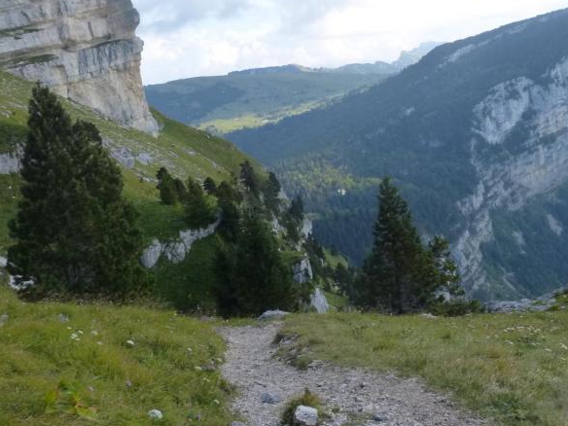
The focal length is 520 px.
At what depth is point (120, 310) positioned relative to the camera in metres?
17.3

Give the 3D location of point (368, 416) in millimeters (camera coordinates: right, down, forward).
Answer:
(1519, 3738, 9773)

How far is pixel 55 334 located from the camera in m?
11.2

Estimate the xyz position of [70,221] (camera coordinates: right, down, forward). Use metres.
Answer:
(-10.45, 0.39, 24.61)

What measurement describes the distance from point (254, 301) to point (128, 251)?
997 centimetres

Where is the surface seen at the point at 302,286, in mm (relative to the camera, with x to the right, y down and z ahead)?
(1505, 6207, 44470)

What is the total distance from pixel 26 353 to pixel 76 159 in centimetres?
2216

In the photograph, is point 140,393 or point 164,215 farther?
point 164,215

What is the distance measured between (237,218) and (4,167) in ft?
69.2

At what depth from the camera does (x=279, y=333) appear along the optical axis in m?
19.5

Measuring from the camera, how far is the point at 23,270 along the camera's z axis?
80.1 ft

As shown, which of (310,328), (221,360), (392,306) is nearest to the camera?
(221,360)

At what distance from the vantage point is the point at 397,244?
40.3 metres

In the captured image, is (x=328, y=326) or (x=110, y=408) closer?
(x=110, y=408)

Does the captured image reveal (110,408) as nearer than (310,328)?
Yes

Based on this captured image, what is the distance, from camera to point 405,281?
40716 millimetres

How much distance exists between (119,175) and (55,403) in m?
29.4

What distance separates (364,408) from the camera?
1025cm

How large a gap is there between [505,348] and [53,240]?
1994cm

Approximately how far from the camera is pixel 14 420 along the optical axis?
595 centimetres

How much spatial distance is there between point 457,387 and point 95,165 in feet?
84.8

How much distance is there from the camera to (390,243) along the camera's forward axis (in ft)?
133

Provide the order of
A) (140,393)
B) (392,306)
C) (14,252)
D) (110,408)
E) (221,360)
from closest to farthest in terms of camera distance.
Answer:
(110,408), (140,393), (221,360), (14,252), (392,306)
